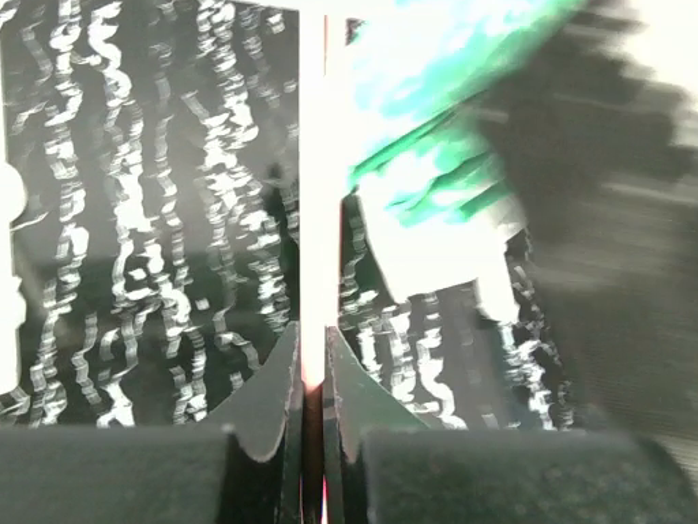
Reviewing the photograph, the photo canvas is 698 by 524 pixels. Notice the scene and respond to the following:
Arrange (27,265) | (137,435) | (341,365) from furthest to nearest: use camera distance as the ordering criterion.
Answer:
(27,265), (341,365), (137,435)

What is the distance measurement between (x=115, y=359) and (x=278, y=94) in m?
0.371

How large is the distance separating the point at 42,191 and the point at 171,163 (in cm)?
13.0

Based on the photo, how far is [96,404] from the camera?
0.456 meters

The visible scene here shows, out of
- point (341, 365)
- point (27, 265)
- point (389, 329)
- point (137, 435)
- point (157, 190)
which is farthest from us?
point (389, 329)

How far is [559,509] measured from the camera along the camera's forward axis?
0.032m

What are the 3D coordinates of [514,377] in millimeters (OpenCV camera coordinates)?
(197, 138, 640)

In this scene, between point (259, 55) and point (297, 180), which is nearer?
point (297, 180)

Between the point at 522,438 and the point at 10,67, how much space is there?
0.658 metres

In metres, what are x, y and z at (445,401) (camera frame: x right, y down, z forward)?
(0.106, 0.155, 0.593)

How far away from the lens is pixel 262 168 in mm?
611

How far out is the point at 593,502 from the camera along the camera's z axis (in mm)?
32

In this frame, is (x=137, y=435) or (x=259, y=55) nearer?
(x=137, y=435)

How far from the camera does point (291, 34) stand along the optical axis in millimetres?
705

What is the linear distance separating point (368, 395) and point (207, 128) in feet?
1.836

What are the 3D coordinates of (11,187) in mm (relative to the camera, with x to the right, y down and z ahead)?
(-306, -68, 465)

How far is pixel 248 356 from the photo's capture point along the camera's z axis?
525 millimetres

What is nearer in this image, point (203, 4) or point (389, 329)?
point (389, 329)

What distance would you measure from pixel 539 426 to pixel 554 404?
0.038 m

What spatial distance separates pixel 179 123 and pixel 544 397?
21.08 inches

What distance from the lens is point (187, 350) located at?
504 mm

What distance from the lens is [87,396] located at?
0.456 metres

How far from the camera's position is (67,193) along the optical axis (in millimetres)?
513
